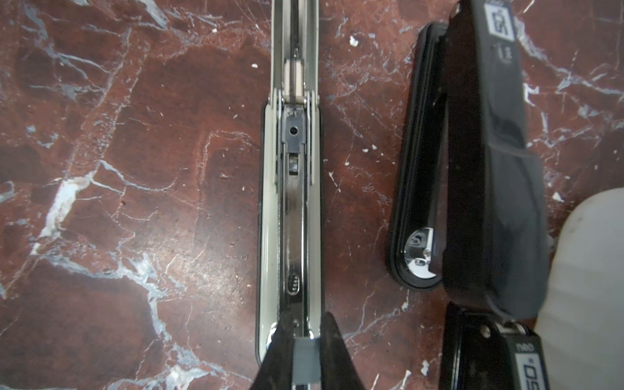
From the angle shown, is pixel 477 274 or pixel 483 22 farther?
pixel 483 22

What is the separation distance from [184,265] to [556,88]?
10.66 inches

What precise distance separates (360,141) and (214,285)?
0.123 meters

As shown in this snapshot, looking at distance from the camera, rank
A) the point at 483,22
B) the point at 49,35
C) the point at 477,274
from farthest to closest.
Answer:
the point at 49,35
the point at 483,22
the point at 477,274

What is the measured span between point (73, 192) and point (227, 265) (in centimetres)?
9.7

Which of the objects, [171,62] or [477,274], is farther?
[171,62]

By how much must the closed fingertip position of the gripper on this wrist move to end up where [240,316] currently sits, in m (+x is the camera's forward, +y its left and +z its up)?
(0.040, 0.038, -0.018)

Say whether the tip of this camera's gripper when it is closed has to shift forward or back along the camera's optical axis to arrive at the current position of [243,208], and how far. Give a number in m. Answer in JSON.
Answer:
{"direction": "forward", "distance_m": 0.041}

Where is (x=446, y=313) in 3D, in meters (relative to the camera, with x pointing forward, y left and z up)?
(0.145, -0.094, -0.072)

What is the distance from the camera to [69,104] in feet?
0.419

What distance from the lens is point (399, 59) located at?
143mm

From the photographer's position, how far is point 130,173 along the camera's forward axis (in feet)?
0.427

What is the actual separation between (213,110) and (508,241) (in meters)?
0.156

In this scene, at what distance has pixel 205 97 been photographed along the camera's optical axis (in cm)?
13.4

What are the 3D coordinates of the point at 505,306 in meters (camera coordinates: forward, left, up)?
(0.081, -0.074, -0.038)

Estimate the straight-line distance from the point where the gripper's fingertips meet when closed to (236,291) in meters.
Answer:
0.057

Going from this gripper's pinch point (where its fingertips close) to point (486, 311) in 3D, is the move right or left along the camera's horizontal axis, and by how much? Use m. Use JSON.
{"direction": "right", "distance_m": 0.073}

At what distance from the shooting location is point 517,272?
8.1 centimetres

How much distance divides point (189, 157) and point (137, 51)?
0.216ft

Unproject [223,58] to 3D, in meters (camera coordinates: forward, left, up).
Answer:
(0.135, 0.049, 0.079)

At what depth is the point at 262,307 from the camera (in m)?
0.125

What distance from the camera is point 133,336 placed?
130mm

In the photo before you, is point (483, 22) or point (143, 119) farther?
point (143, 119)

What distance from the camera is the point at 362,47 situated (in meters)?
0.142

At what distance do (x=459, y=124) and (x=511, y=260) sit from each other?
0.060 meters

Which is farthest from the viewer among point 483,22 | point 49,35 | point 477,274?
point 49,35

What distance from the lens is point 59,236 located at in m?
0.127
